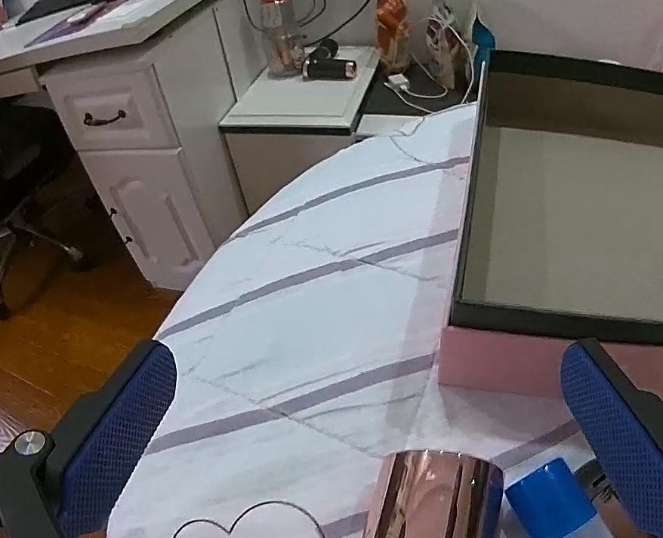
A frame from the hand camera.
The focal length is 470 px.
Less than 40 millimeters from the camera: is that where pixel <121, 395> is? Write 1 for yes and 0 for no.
0

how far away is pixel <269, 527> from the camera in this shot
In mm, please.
164 millimeters

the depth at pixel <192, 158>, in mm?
881 millimeters

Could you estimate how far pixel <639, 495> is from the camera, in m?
0.065 meters

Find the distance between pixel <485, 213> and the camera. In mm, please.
262 millimeters

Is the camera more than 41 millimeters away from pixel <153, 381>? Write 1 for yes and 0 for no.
1

